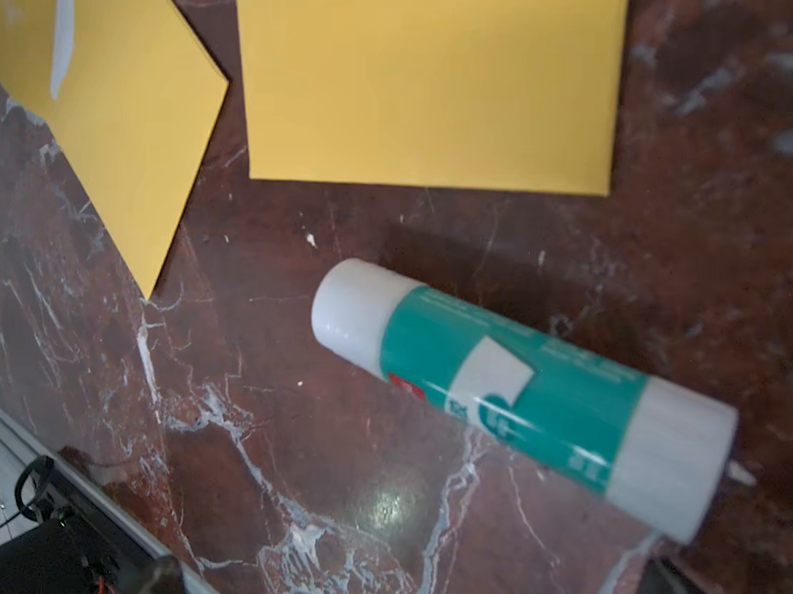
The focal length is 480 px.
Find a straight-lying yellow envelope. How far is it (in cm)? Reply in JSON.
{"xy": [427, 20], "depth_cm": 10.7}
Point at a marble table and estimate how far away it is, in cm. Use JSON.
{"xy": [330, 558], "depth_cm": 18.1}
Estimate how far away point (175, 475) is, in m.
0.25
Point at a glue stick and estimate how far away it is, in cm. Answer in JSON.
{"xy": [522, 396], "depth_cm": 8.9}
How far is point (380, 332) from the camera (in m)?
0.11
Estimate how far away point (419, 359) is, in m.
0.10
